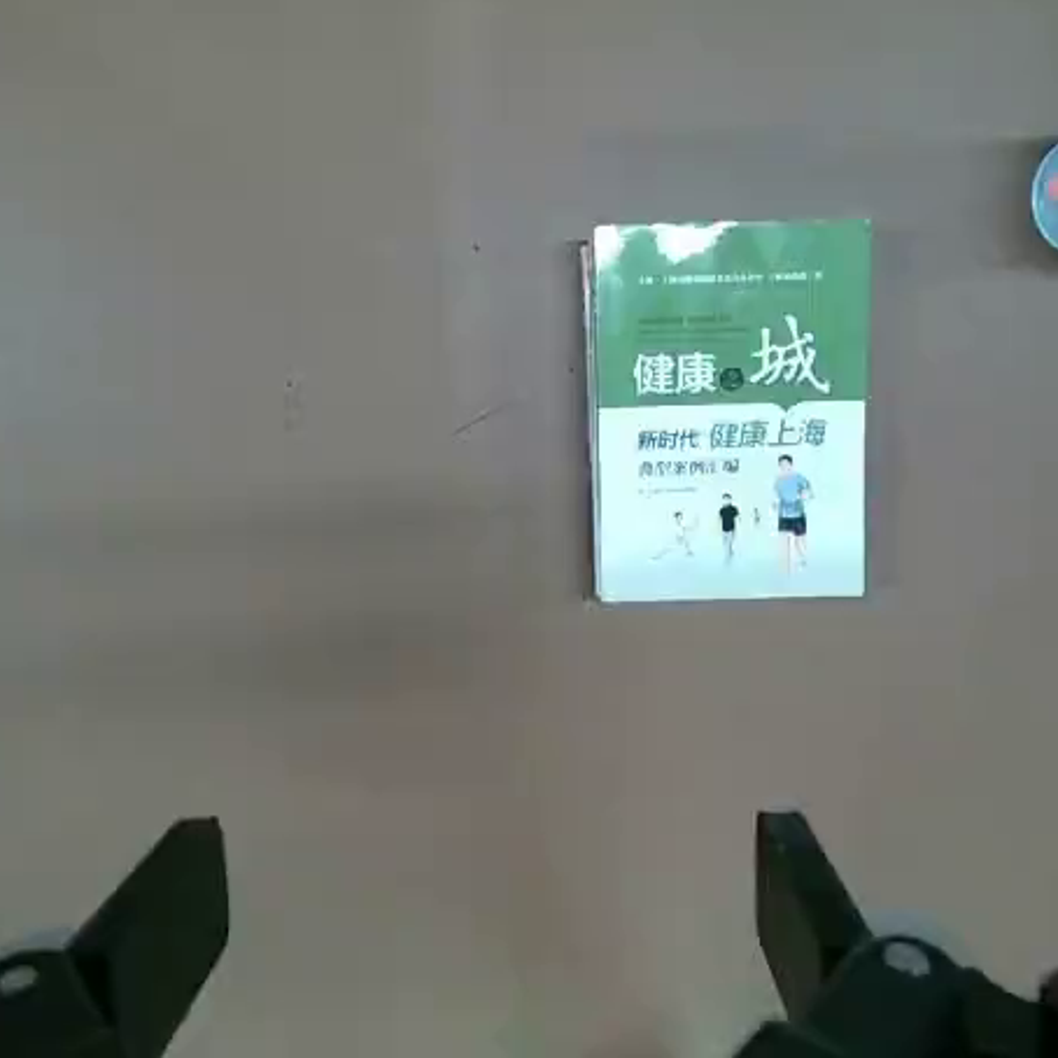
the book physical width:
17.7 centimetres
the book camera distance:
56.7 centimetres
